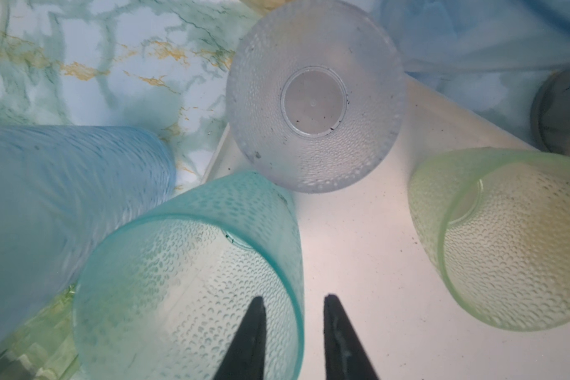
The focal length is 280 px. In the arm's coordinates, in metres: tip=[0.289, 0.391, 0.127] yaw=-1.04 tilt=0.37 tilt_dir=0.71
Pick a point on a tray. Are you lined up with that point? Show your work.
Tray: at (368, 255)
Where the gripper would land: (289, 310)
Error right in the image: about 0.050 m
Error up in the image: about -0.032 m (measured parallel to the ground, though from here the point appears above the landing spot)
Image right, in the arm's axes = (cos(yaw), sin(yaw)) = (cos(-1.04), sin(-1.04)) = (0.506, -0.862)
Image up, in the arm's axes = (-sin(yaw), cos(yaw)) = (0.862, 0.506)
Move = error right * image right + error up * image up = 0.050 * (0.506, -0.862) + (-0.032) * (0.862, 0.506) = (-0.002, -0.059) m
Goal = tip + move = (0.289, 0.391) + (-0.002, -0.059) = (0.287, 0.332) m
Length of the move = sqrt((-0.002)^2 + (-0.059)^2) = 0.059 m
Lined up (within 0.02 m)? 0.059 >= 0.02, so no
